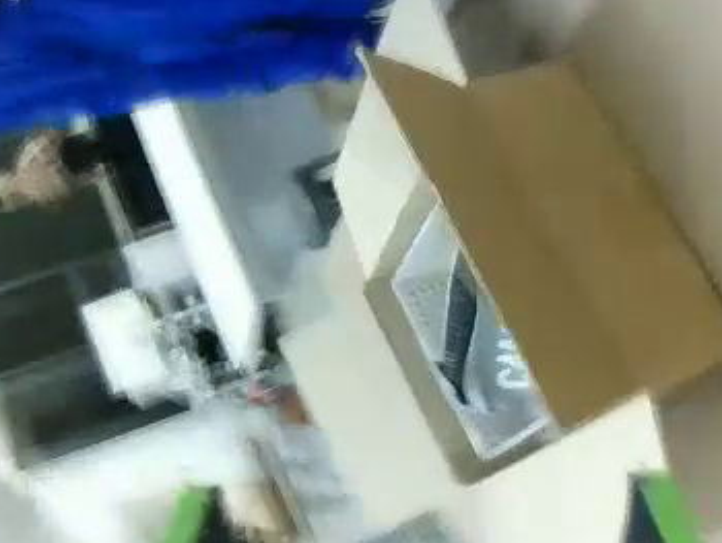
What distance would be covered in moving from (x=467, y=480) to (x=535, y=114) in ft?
1.321

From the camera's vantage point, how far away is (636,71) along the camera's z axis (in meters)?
0.477

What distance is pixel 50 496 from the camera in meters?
5.106

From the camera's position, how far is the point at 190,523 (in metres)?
0.124

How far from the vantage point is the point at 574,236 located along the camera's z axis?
0.479 m

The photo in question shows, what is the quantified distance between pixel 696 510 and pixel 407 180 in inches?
15.23

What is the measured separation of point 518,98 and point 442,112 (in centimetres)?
6.9

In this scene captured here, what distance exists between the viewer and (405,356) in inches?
31.54

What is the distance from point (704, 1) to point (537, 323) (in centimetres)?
22.4

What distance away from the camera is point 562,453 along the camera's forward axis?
21.99 inches

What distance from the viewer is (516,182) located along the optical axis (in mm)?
489

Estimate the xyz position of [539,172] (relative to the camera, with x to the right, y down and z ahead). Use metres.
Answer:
(0.121, -0.068, 0.496)

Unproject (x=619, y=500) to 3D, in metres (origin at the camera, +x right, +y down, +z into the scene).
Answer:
(0.176, 0.157, 0.474)

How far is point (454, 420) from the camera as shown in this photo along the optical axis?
30.65 inches

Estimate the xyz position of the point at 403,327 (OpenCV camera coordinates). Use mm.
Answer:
(46, 61, 811)

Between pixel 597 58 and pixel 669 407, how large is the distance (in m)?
0.286

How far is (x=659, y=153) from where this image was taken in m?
0.486

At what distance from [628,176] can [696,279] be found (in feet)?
0.290
